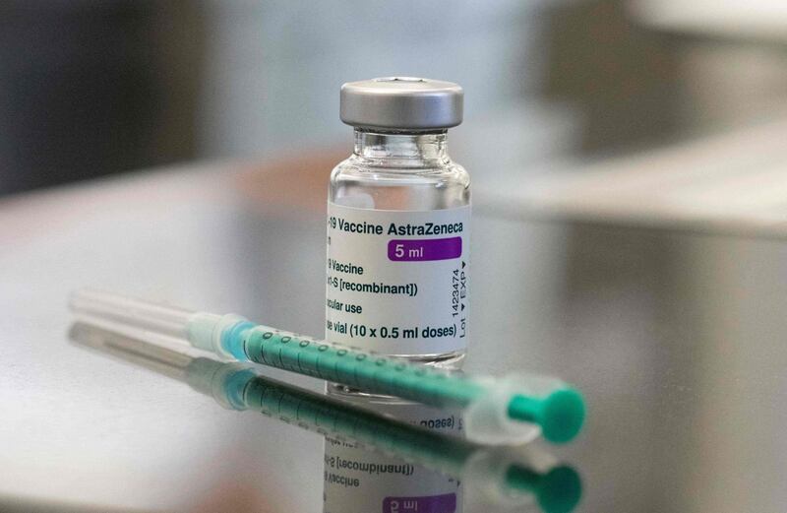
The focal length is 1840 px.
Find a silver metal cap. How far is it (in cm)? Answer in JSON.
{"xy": [401, 103], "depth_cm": 30.2}
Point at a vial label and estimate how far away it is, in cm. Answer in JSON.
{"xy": [398, 280], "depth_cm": 30.5}
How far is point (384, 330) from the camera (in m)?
0.307
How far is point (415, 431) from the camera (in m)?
0.293
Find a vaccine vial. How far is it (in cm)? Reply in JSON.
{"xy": [400, 224], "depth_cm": 30.4}
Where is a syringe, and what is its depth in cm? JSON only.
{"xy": [357, 368], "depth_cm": 29.8}
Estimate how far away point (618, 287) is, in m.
0.403
